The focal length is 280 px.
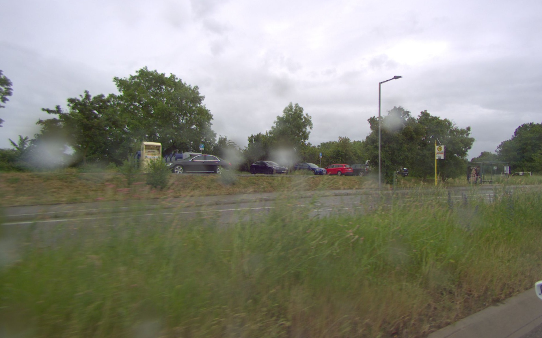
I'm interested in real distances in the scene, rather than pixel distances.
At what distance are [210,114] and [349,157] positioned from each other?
2160 cm

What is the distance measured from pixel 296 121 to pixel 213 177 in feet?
51.8

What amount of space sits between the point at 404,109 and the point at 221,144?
18.4 meters

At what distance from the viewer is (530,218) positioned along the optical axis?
18.2ft

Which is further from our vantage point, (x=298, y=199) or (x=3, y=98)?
(x=3, y=98)

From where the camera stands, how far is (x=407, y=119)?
2452 centimetres

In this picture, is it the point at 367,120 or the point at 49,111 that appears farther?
the point at 367,120

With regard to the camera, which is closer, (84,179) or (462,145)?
(84,179)

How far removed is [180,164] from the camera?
18.6 metres

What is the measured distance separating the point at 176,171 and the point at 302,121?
51.1ft

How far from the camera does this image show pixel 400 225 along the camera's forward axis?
13.3ft

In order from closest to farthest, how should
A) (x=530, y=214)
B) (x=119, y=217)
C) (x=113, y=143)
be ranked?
1. (x=530, y=214)
2. (x=119, y=217)
3. (x=113, y=143)

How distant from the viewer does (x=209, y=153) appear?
3249 centimetres

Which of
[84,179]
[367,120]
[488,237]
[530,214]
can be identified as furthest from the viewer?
[367,120]

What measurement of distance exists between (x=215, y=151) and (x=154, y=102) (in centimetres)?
821

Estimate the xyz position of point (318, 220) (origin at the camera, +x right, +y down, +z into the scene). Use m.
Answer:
(0.77, 0.81, 4.64)

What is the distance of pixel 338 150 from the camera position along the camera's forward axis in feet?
137

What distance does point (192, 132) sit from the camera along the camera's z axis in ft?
91.0

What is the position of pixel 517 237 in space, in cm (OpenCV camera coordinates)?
(432, 116, 495)

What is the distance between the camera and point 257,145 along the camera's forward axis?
33734 millimetres

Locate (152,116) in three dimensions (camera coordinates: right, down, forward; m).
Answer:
(-10.91, -4.68, 26.36)

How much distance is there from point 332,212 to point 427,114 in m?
28.1

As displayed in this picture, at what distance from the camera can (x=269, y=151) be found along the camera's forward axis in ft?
113
